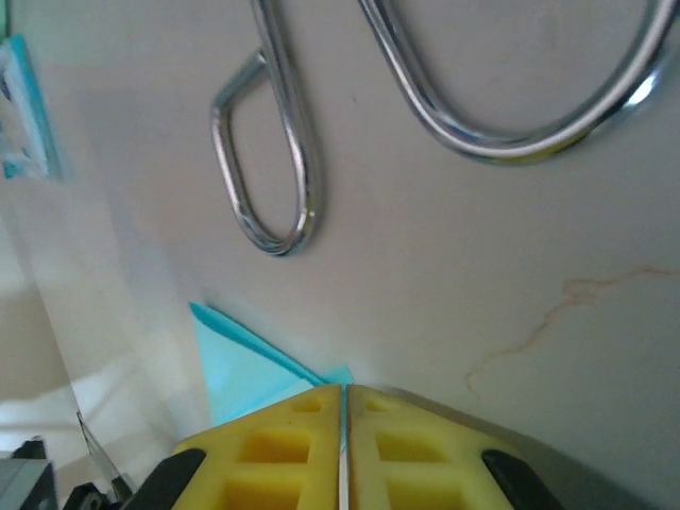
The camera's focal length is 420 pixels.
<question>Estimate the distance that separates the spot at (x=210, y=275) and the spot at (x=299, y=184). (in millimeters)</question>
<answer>74 mm</answer>
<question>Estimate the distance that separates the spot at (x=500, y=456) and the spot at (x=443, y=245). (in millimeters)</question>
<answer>35 mm</answer>
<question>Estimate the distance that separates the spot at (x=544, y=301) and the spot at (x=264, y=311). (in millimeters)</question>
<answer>86 mm</answer>
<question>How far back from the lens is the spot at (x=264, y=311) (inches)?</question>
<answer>5 in</answer>
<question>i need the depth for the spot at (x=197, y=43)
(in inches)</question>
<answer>5 in</answer>
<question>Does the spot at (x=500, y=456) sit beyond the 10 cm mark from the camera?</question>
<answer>no</answer>
